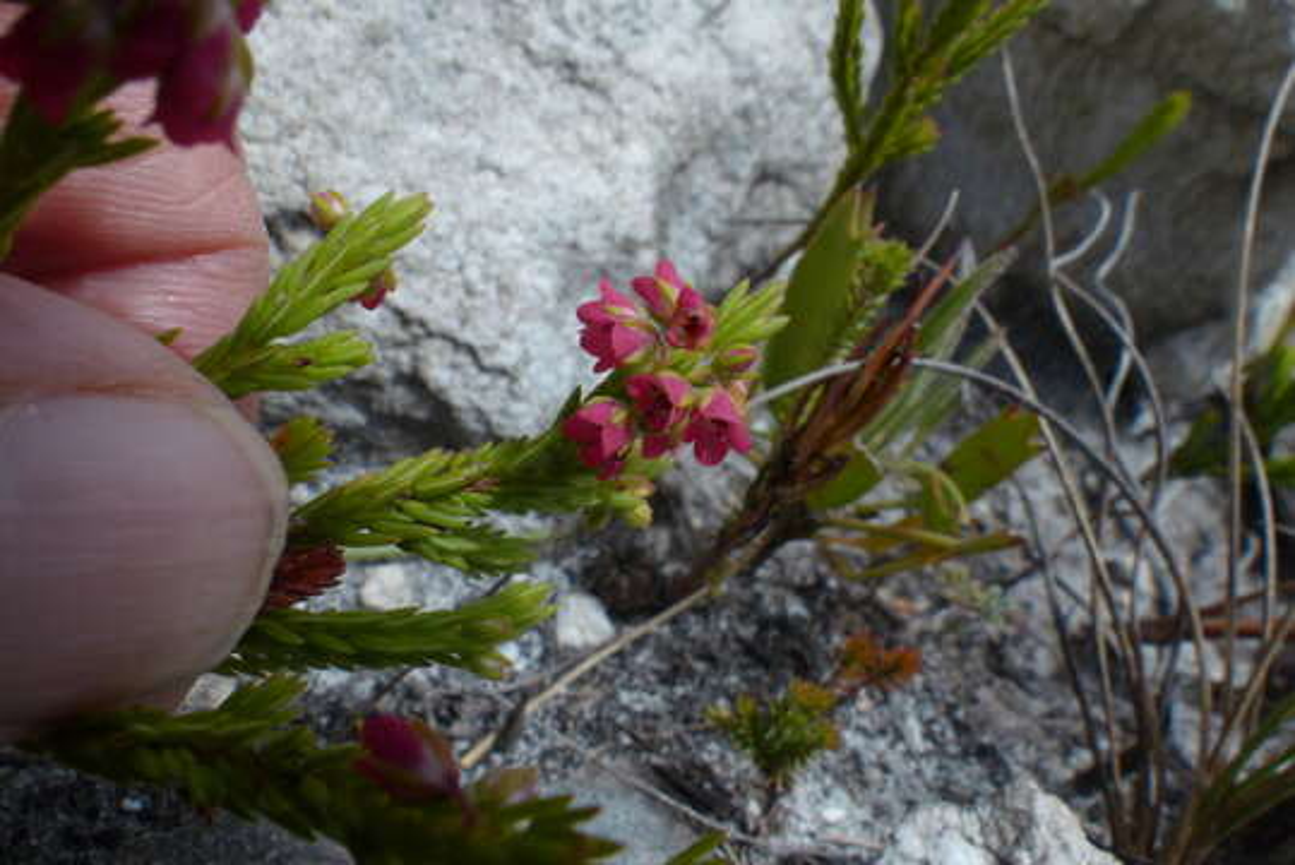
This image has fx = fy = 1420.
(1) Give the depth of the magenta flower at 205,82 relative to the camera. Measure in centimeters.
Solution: Approximately 5.4 cm.
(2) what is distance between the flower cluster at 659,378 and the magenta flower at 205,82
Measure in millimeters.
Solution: Roughly 34 mm.
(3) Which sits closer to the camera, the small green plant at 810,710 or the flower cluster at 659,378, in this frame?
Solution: The closer one is the flower cluster.
